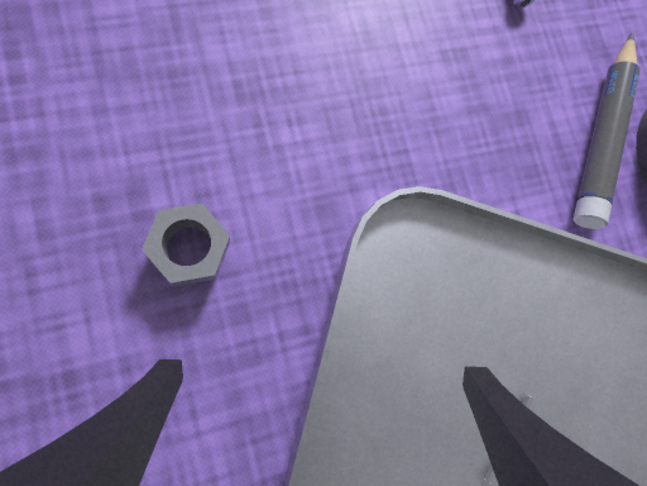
If the jaws kept going straight ahead, would they pass within 2 inches of the tray at pixel column 454, row 314? Answer yes or no.

no

How far should you strafe to line up with the marker at pixel column 608, row 139? In inches, please.

right by 6.0 inches

Camera view: the nut at pixel column 177, row 223 left or right of the gripper?

left

you need to point at the marker at pixel column 608, row 139 - up or down in your camera picture?

up

Should the end effector go left or right so it's aligned with pixel column 154, row 5?

left

Calculate the tool-frame translation, excluding approach, that aligns the gripper with pixel column 382, row 93. In inches, please.

right by 1.2 inches, up by 3.2 inches

Move the jaws to point at pixel column 96, row 49: how far each way? In inches, please.

left by 4.3 inches, up by 4.0 inches

wrist view, fingers at the nut at pixel column 177, row 223, up or down?

up

